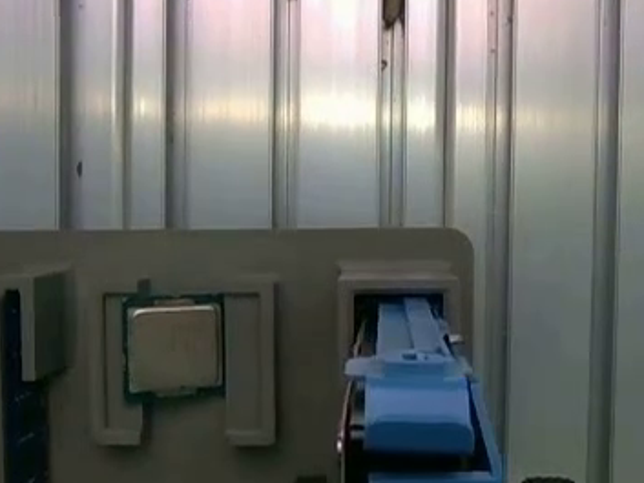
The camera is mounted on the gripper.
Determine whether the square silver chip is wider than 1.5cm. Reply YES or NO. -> YES
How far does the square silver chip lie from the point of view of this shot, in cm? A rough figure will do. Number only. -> 25
